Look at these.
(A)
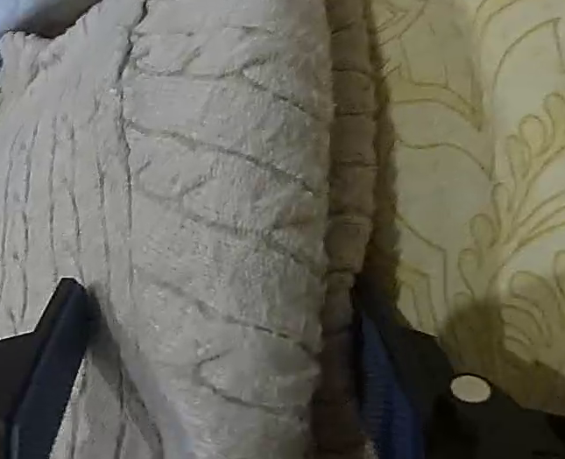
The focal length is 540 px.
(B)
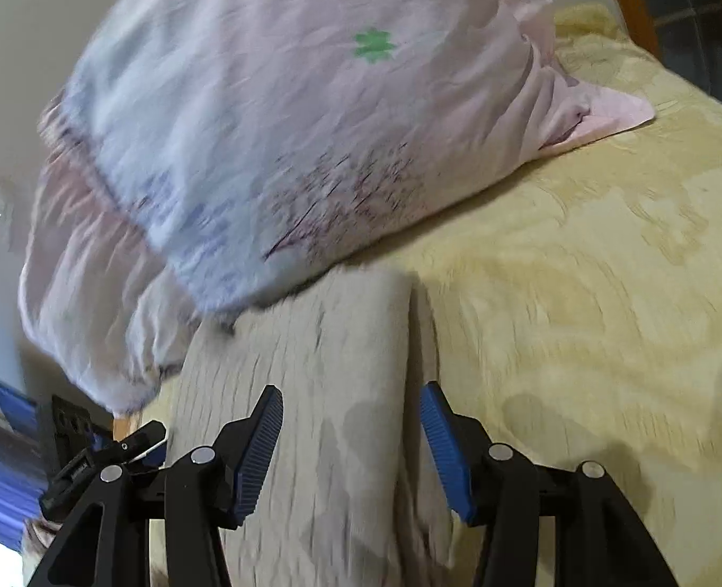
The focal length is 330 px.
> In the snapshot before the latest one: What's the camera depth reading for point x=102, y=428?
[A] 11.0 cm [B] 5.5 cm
[A]
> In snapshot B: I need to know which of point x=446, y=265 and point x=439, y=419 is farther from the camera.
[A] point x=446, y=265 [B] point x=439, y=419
[A]
